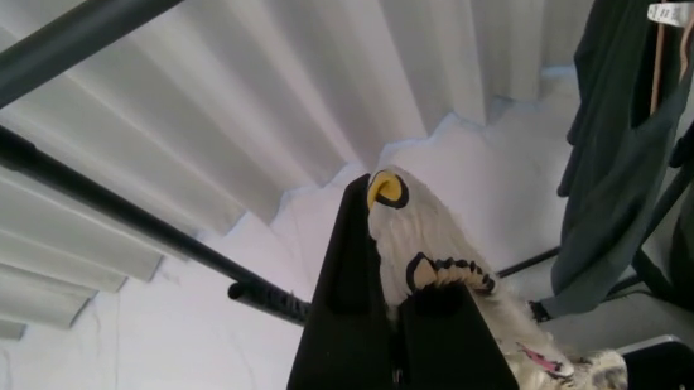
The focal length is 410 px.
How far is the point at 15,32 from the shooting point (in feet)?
2.51

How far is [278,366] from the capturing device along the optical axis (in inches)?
50.03

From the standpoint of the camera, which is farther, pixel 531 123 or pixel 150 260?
pixel 150 260

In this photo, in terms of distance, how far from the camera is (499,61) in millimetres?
1239

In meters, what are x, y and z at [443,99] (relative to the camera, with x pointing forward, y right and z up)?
(1.378, 0.323, 0.320)

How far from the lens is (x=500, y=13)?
1.10m

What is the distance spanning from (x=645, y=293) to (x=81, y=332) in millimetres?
1905

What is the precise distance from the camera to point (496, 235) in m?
1.23

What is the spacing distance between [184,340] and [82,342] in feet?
1.60

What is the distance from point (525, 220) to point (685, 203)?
0.40 m

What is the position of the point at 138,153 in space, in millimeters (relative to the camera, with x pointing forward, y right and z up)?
(1152, -593, 117)

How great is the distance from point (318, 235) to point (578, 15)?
1.04 m

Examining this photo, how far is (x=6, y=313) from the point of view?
4.714ft

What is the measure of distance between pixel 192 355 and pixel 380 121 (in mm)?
1022

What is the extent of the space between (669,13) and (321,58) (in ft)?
2.70

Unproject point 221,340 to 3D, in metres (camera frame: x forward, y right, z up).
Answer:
(1.375, -0.425, -0.493)

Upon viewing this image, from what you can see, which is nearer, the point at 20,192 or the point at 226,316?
the point at 20,192

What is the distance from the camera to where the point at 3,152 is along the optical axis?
28.8cm

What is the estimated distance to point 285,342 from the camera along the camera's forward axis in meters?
1.30

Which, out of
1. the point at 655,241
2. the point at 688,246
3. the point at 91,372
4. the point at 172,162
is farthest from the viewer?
the point at 91,372

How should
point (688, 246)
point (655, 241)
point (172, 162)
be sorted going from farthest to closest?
point (172, 162)
point (655, 241)
point (688, 246)

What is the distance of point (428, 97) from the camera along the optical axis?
1.33 meters

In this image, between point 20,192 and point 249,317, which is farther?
point 249,317
